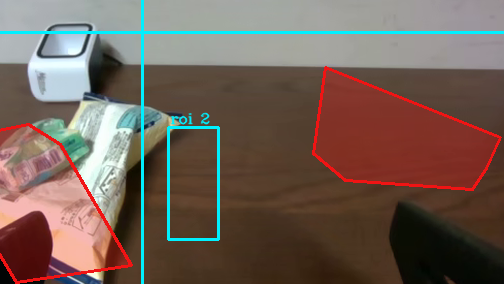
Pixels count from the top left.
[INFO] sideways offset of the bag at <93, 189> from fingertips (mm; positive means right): -100
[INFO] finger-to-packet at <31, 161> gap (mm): 248
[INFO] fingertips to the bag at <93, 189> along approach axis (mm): 153
